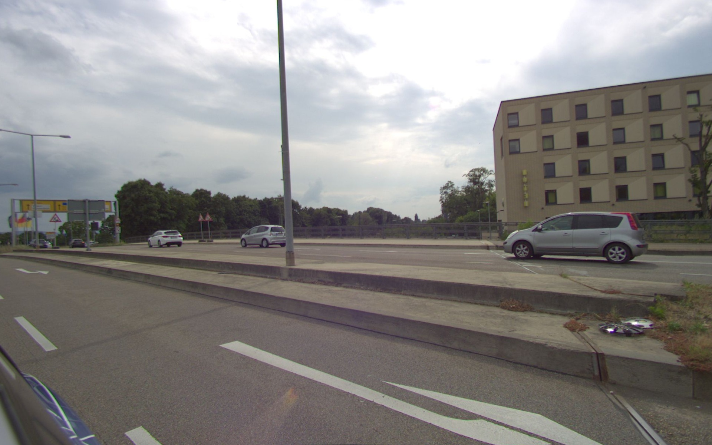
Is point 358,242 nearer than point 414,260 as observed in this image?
No

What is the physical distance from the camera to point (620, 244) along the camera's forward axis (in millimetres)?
10524

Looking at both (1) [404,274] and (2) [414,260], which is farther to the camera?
(2) [414,260]

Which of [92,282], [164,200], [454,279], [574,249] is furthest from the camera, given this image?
[164,200]

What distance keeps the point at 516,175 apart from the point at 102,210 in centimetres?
3673

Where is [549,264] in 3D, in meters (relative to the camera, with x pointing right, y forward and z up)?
(5.54, 10.29, -1.18)

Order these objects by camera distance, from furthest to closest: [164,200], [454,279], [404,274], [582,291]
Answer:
[164,200] > [404,274] > [454,279] > [582,291]

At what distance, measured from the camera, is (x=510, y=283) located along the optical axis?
565 cm

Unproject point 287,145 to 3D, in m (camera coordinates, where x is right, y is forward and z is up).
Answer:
(-1.56, 9.23, 1.83)

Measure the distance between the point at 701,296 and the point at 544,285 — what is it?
1716 mm

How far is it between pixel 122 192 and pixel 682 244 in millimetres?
78097

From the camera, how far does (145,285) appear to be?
423 inches

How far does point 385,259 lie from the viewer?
14054 millimetres

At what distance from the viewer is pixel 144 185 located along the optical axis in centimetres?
7030

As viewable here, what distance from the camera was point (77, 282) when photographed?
1225 centimetres

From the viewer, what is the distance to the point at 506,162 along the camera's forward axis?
3926 centimetres

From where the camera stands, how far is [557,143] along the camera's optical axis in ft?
124

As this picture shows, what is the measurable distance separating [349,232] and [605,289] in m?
25.6

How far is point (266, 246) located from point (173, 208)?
195ft

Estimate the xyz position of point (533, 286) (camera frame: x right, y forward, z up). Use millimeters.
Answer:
(2654, 5372, -917)

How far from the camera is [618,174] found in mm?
36234

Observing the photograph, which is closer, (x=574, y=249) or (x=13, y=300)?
(x=13, y=300)

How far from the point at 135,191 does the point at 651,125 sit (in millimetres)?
76632
